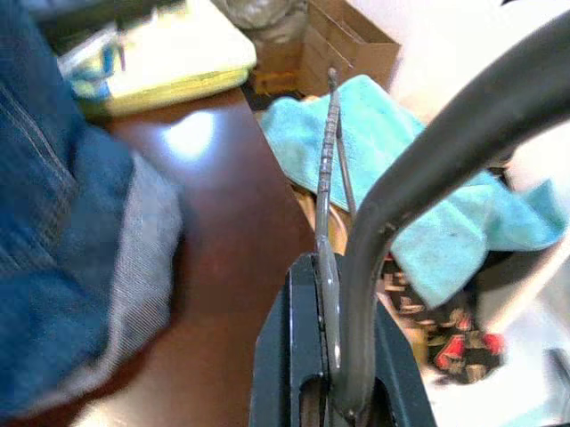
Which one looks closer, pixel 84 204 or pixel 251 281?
pixel 84 204

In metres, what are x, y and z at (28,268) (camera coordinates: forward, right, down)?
(0.160, -0.114, 0.027)

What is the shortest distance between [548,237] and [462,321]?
12.9 cm

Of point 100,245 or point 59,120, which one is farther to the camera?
point 59,120

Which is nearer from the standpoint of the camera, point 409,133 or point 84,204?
point 84,204

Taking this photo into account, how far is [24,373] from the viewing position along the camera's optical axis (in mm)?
138

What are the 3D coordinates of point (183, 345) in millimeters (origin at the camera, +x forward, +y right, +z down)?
(176, -49, 68)

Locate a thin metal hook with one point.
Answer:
(329, 160)

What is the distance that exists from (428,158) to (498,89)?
1.0 centimetres

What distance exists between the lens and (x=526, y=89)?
0.125 ft

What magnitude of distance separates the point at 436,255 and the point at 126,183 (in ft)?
0.989

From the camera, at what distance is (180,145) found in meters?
0.278

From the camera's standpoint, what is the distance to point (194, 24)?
350 mm

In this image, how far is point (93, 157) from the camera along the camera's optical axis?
202 millimetres

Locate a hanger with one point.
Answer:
(427, 170)

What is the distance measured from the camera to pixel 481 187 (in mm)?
408

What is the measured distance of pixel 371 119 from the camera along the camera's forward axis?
0.443m

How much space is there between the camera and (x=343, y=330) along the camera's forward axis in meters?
0.061
